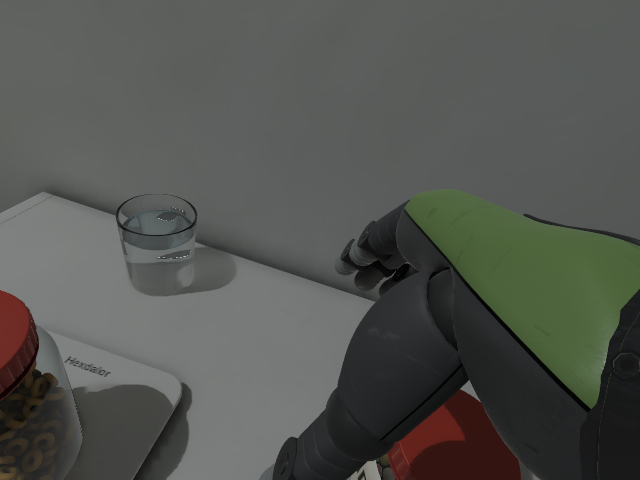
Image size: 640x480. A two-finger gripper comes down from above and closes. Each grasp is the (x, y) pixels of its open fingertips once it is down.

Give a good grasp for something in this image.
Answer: [[114, 252], [200, 247]]

